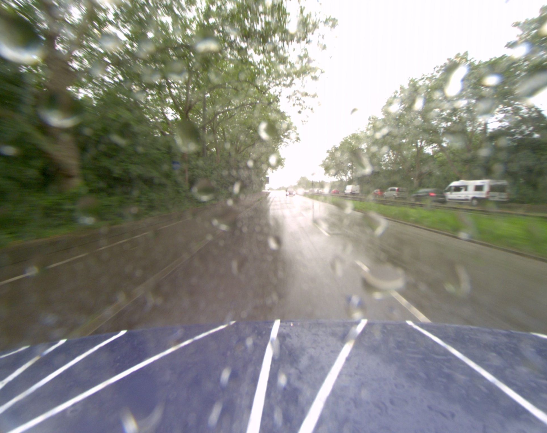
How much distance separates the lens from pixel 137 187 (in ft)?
41.0

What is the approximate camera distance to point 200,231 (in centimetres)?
975

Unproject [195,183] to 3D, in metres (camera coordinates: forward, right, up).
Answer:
(20.37, -6.19, 2.68)

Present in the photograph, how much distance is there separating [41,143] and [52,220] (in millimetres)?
2266

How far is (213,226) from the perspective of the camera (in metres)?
11.2

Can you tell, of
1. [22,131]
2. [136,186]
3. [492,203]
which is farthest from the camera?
[492,203]

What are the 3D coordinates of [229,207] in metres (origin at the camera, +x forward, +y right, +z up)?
(21.17, -3.54, 0.80)

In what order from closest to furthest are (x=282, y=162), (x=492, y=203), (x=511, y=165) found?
(x=492, y=203)
(x=511, y=165)
(x=282, y=162)

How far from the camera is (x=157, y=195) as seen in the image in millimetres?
14067

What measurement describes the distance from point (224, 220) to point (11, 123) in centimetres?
812

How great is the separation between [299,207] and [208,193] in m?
9.10

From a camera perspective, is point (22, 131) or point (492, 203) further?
point (492, 203)

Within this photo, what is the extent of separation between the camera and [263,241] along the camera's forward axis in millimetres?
8385

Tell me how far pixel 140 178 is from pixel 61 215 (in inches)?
159

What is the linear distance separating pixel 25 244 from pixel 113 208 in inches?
115

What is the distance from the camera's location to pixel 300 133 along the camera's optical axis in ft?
134

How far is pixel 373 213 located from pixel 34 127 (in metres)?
15.2

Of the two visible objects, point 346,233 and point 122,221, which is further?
point 122,221

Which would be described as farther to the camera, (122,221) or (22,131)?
(122,221)

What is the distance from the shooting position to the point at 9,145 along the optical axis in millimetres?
6642

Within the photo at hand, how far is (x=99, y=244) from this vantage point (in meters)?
7.47

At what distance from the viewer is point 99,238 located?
8090mm

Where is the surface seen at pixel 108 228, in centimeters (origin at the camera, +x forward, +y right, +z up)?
(942, -591, -42)
